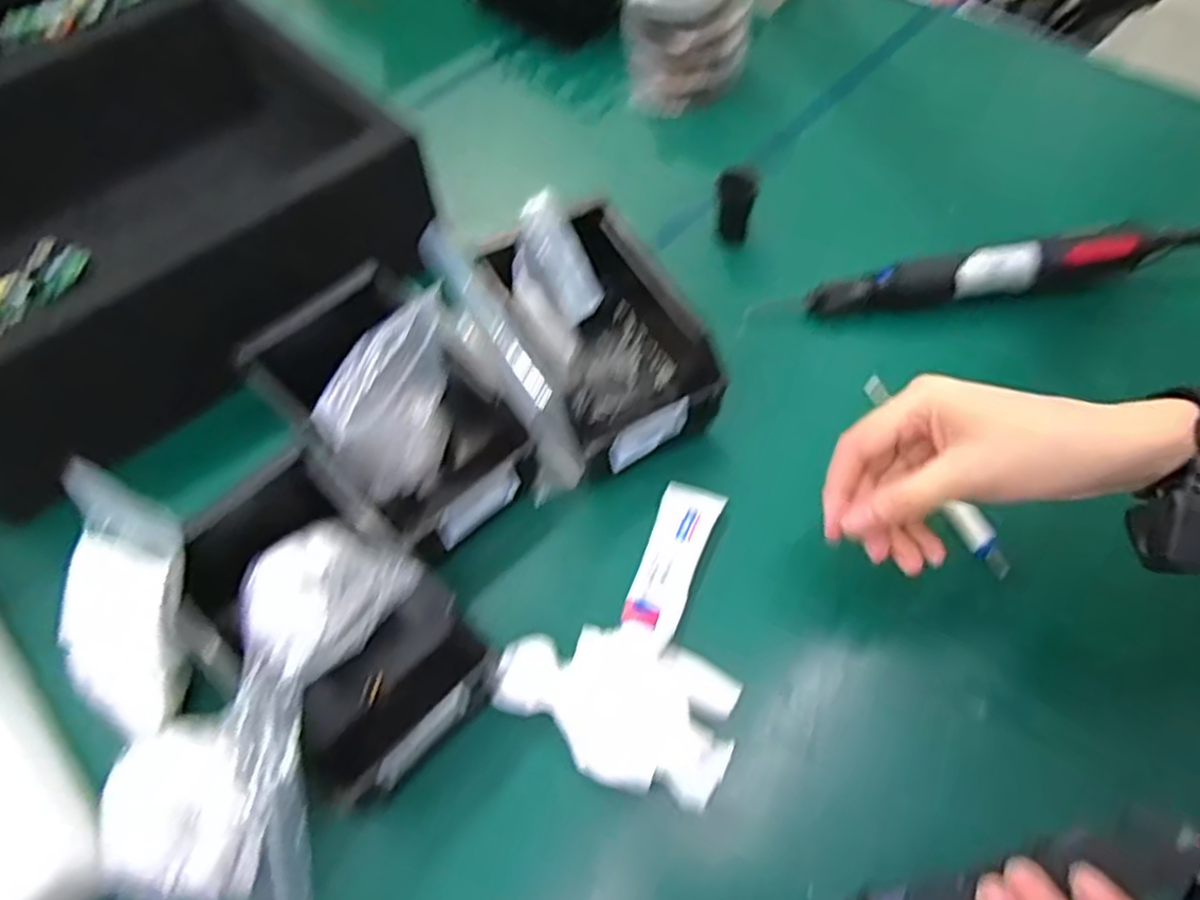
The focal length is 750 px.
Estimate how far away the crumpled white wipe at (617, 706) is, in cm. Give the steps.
Endpoints: (504, 649), (729, 765)
Physical size ≈ 13.7 cm
Apparent size = √((729 - 504)² + (765 - 649)²) = 253 px
Depth = focal length × physical size / apparent size = 750 × 13.7 / 253 = 40.6 cm
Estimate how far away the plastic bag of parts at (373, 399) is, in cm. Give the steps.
Endpoints: (412, 298), (410, 495)
Physical size ≈ 12.0 cm
Apparent size = √((412 - 410)² + (495 - 298)²) = 197 px
Depth = focal length × physical size / apparent size = 750 × 12.0 / 197 = 45.7 cm
